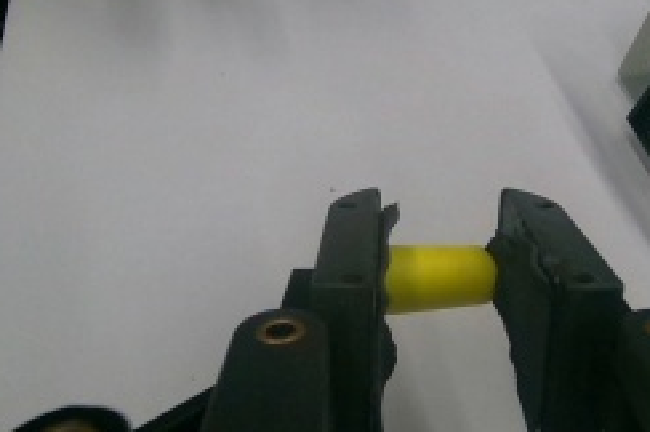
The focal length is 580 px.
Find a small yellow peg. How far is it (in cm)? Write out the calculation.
Location: (440, 278)
Opposite edges: (440, 246), (440, 308)
Apparent size = 308 - 246 = 62 px
Physical size ≈ 1.1 cm
Depth = focal length × physical size / apparent size = 580 × 1.1 / 62 = 10.3 cm
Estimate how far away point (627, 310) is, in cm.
7.5
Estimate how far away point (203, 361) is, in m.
0.13
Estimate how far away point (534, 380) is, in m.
0.08
